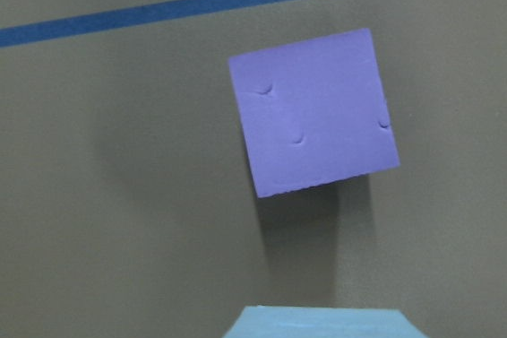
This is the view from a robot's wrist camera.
For a 100 mm opening, is the purple block at (315,119) narrow enough? yes
